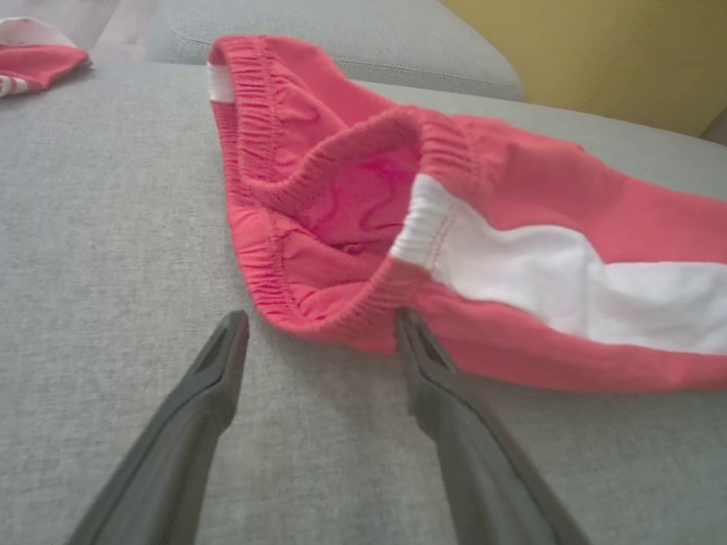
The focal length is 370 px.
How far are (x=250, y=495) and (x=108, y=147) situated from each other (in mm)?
178

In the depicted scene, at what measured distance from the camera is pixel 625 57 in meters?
0.545

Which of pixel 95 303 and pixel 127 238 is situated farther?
pixel 127 238

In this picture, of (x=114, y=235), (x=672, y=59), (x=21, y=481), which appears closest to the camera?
(x=21, y=481)

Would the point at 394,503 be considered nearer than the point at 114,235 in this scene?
Yes

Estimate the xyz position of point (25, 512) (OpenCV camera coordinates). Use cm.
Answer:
(-8.7, 6.2, 8.0)

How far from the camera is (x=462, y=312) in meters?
0.111

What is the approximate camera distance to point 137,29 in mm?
1202

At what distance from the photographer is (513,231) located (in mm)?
121

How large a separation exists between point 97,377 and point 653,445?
7.89 inches

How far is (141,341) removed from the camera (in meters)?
0.115

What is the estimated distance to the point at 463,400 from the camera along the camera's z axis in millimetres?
75

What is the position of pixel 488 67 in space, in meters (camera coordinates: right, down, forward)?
(0.182, -0.300, 0.571)

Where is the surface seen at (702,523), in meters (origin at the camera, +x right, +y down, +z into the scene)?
(0.121, 0.089, 0.133)

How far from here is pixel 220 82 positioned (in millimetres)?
161

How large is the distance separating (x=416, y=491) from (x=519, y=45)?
0.763 meters

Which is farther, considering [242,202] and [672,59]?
[672,59]

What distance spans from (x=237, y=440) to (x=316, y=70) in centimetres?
15.4

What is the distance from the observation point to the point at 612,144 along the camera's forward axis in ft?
1.129

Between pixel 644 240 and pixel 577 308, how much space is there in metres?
0.054

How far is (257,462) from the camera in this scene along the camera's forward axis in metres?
0.104

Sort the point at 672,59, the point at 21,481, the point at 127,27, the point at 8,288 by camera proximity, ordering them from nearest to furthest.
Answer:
the point at 21,481 < the point at 8,288 < the point at 672,59 < the point at 127,27

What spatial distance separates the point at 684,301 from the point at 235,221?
0.536 feet
